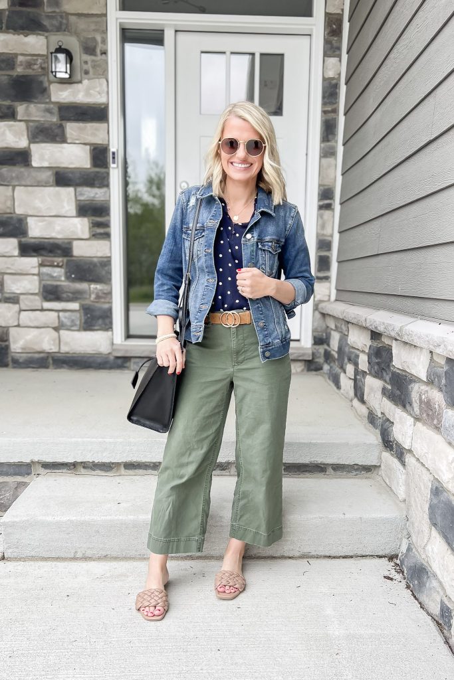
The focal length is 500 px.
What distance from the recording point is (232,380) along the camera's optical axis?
1.62m

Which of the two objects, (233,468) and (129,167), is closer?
(233,468)

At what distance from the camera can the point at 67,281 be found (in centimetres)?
337

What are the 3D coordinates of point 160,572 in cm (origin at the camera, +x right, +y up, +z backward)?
(-22, -77, -165)

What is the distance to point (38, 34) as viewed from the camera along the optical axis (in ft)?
10.3

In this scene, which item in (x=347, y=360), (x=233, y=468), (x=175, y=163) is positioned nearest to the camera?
(x=233, y=468)

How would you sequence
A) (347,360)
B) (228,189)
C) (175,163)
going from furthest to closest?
(175,163) → (347,360) → (228,189)

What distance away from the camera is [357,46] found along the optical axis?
2820 millimetres

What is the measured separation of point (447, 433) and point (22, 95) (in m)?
3.17

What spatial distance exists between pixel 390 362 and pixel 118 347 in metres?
1.91

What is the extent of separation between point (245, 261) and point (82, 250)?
2.12 m

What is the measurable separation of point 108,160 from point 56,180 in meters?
0.37

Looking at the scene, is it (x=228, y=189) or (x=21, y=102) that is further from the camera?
(x=21, y=102)

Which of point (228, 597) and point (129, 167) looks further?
point (129, 167)

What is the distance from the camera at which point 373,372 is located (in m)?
2.37

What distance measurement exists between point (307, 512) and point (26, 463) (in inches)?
48.4

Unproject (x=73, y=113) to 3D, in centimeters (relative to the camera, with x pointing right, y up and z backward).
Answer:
(-98, 145, -319)

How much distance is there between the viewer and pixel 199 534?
1671mm

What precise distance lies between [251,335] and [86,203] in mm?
2187

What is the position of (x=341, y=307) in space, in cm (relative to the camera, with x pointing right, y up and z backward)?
(67, 19, -290)

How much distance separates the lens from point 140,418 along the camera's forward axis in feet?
5.14

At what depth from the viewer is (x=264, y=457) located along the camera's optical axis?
63.9 inches

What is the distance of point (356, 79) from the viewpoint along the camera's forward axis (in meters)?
2.84
